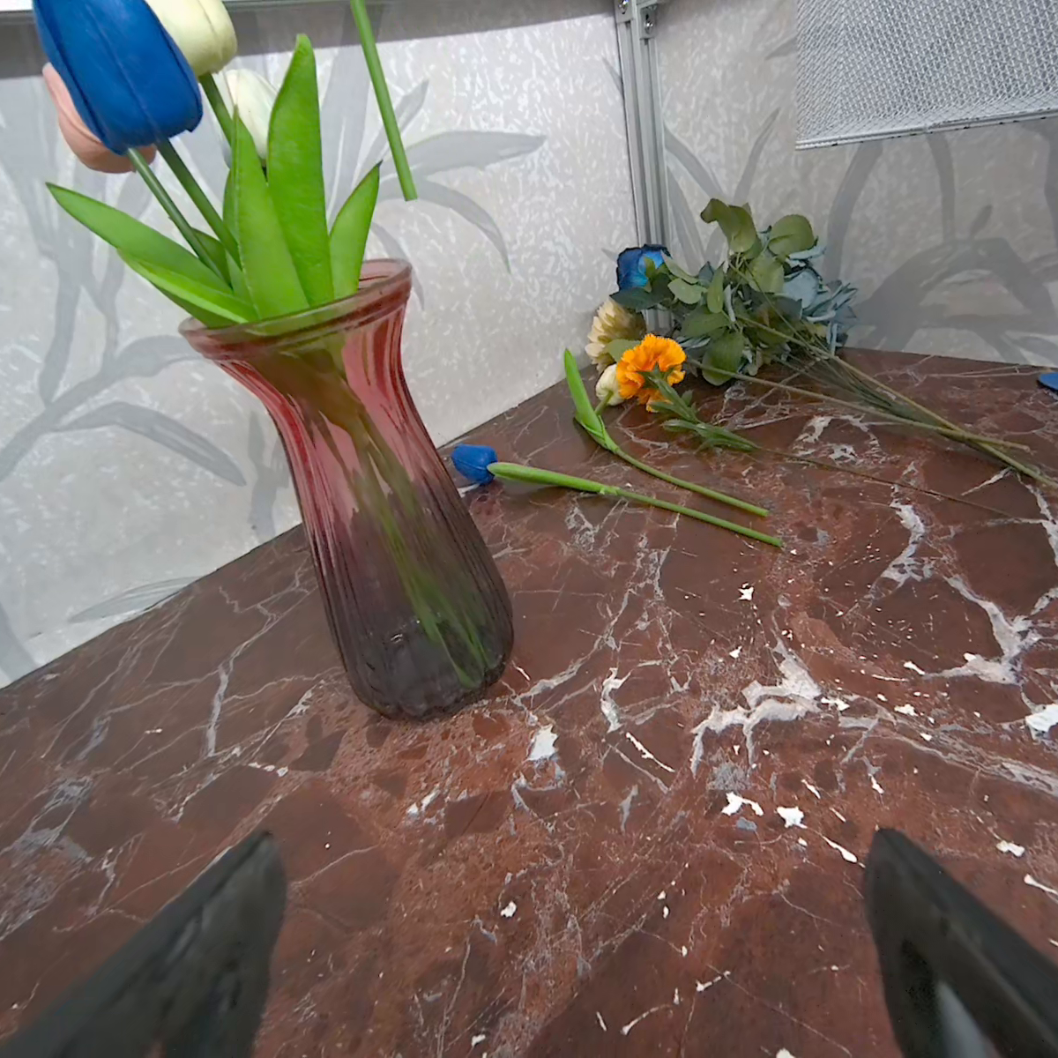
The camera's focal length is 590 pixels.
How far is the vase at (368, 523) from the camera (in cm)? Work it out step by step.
Physical size ~ 20.5 cm
Opposite edges: (301, 313), (430, 715)
Size in the image = sqrt((430 - 301)**2 + (715 - 313)**2) = 422 px
Depth = focal length * physical size / size in the image = 590 * 20.5 / 422 = 28.7 cm
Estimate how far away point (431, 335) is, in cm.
66.8
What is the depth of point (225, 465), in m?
0.554
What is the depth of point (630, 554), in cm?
43.7
